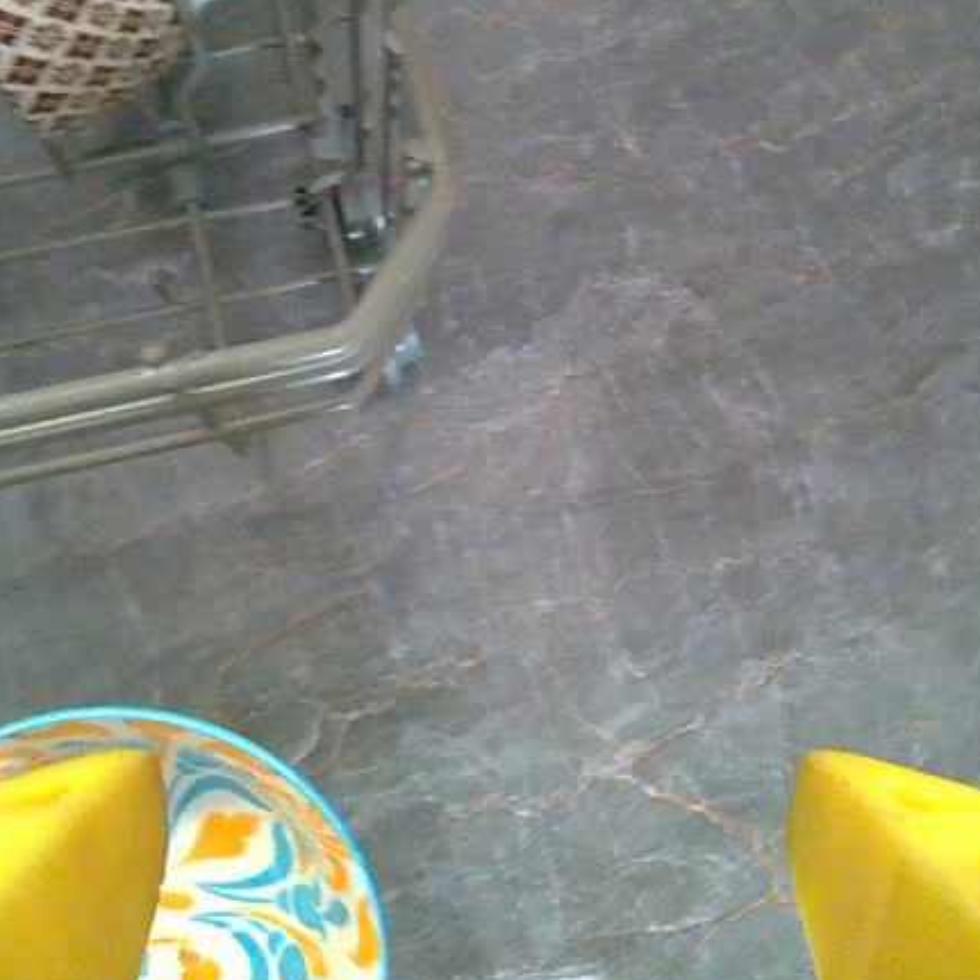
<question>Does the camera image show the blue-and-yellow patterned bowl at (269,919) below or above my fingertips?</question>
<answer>below</answer>
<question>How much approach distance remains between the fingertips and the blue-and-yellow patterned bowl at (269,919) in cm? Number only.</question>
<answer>8.6</answer>
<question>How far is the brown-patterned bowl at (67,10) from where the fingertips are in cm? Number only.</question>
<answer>22.3</answer>
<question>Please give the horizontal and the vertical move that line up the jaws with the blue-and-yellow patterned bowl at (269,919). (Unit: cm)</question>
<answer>left 5.5 / down 13.7</answer>
